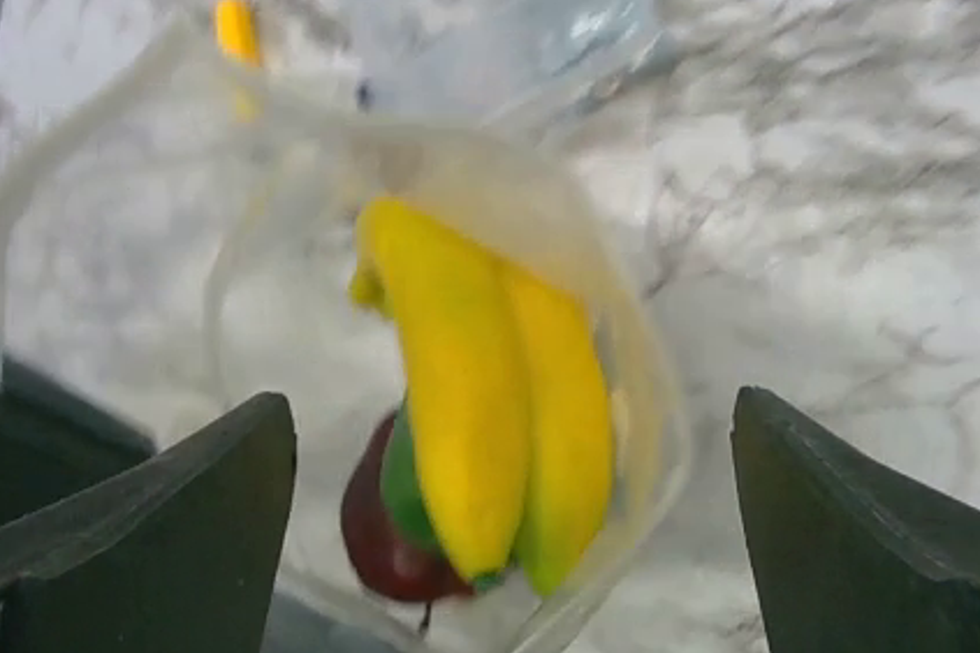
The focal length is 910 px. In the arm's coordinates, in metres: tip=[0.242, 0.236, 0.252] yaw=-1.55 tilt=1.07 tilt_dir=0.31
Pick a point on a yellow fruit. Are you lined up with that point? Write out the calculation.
Yellow fruit: at (441, 290)
Where the gripper would land if lowered straight down: (820, 409)
Offset right in the picture ≈ -0.090 m
Offset up in the picture ≈ 0.040 m
Picture right, in the arm's axes = (cos(yaw), sin(yaw)) = (cos(-1.55), sin(-1.55)) = (0.021, -1.000)
Picture up, in the arm's axes = (-sin(yaw), cos(yaw)) = (1.000, 0.021)
Move = offset right × picture right + offset up × picture up = -0.090 × (0.021, -1.000) + 0.040 × (1.000, 0.021) = (0.038, 0.091) m
Goal = tip + move = (0.242, 0.236) + (0.038, 0.091) = (0.280, 0.327) m
Length of the move = √(0.038² + 0.091²) = 0.099 m
Lined up (within 0.02 m)? 0.099 ≥ 0.02, so no
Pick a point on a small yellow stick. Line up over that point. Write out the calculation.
Small yellow stick: at (235, 17)
Where the gripper would land if lowered straight down: (820, 409)
Offset right in the picture ≈ -0.305 m
Offset up in the picture ≈ 0.222 m
Picture right, in the arm's axes = (cos(yaw), sin(yaw)) = (cos(-1.55), sin(-1.55)) = (0.021, -1.000)
Picture up, in the arm's axes = (-sin(yaw), cos(yaw)) = (1.000, 0.021)
Move = offset right × picture right + offset up × picture up = -0.305 × (0.021, -1.000) + 0.222 × (1.000, 0.021) = (0.216, 0.310) m
Goal = tip + move = (0.242, 0.236) + (0.216, 0.310) = (0.458, 0.546) m
Length of the move = √(0.216² + 0.310²) = 0.378 m
Lined up to begin with (within 0.02 m)? 0.378 ≥ 0.02, so no
